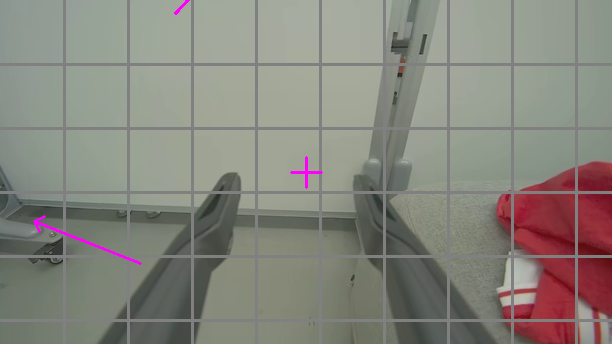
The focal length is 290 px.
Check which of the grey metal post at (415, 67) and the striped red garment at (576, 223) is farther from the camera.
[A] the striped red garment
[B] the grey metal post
[B]
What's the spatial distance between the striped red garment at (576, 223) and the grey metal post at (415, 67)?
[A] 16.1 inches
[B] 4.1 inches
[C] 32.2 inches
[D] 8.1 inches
[A]
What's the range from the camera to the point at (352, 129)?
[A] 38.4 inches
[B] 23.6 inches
[B]
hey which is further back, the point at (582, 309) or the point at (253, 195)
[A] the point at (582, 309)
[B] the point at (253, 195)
[B]
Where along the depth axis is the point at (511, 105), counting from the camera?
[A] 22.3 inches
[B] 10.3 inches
[A]
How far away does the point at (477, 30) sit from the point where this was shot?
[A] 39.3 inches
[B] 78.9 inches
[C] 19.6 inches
[C]
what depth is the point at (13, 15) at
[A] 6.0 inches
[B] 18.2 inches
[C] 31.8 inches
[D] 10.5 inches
[B]
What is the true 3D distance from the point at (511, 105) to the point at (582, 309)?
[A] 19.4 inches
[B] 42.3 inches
[A]
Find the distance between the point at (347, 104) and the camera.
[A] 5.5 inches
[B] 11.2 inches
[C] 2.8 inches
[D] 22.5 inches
[D]
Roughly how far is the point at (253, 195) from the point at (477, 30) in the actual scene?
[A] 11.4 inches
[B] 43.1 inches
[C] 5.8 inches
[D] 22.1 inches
[D]
